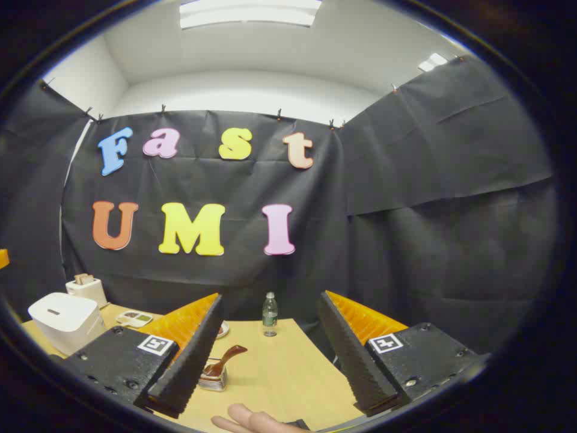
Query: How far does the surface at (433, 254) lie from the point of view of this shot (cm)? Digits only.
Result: 60.3
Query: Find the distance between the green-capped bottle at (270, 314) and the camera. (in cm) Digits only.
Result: 65.7
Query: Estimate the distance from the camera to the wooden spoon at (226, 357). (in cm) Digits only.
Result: 31.6
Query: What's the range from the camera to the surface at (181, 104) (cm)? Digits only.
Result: 95.5
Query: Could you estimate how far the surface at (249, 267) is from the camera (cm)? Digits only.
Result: 93.6
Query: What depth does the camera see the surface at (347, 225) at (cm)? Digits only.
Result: 112.0
